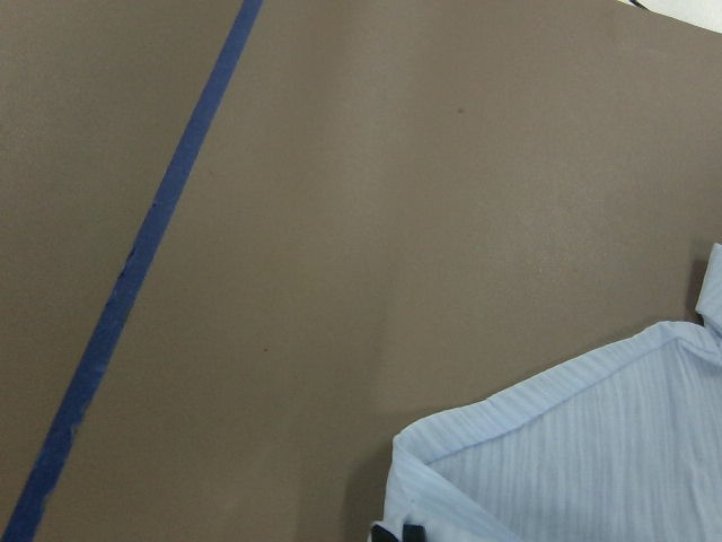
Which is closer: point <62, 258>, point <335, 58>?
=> point <62, 258>
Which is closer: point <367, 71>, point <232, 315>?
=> point <232, 315>
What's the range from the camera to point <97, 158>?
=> 9.2 in
